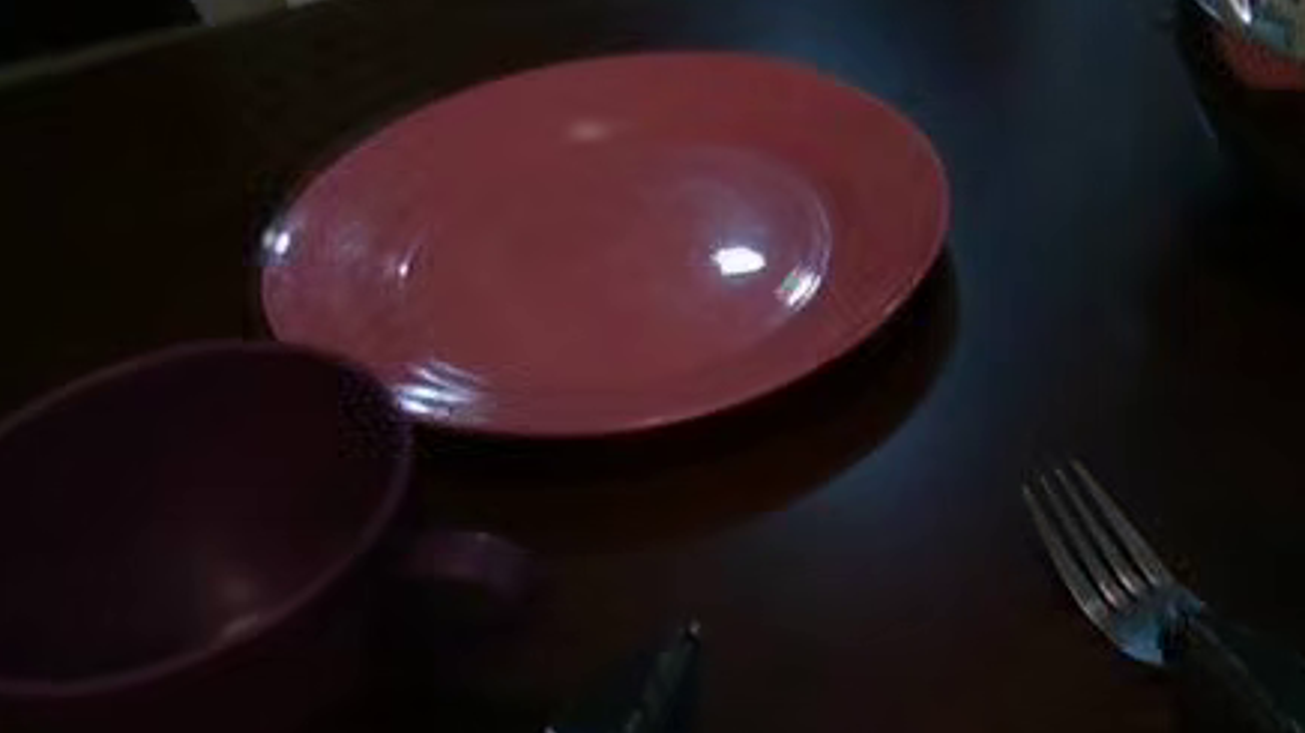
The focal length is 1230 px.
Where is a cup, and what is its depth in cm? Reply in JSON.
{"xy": [154, 566], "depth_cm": 26.5}
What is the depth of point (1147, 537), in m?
0.307
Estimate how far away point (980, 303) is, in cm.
37.9
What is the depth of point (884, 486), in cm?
32.3
